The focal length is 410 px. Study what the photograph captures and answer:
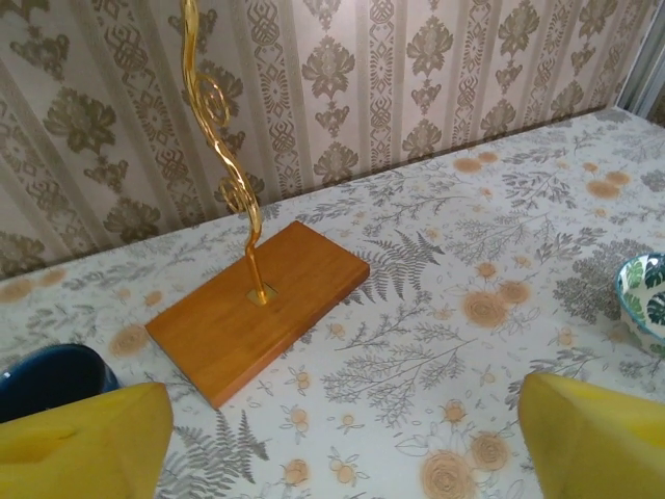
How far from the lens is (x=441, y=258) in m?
0.47

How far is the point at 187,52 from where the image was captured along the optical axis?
26.4cm

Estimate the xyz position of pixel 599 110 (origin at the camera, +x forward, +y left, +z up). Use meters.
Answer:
(0.725, -0.476, 0.252)

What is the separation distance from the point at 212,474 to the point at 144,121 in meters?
0.37

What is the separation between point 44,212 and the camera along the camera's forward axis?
471mm

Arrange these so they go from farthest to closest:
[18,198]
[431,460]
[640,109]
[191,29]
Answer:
[640,109] → [18,198] → [431,460] → [191,29]

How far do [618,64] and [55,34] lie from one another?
0.80 meters

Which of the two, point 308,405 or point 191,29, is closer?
point 191,29

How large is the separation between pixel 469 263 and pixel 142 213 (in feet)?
1.34

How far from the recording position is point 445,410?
1.131 feet

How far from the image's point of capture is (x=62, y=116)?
416mm

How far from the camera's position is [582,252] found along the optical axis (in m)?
0.47

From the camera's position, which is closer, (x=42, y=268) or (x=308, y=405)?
(x=308, y=405)

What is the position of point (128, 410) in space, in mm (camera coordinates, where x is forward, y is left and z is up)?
(78, 40, -31)

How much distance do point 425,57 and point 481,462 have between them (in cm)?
47.3

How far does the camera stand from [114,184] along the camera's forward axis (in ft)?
1.58

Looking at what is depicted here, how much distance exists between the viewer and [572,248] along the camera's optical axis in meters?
0.47
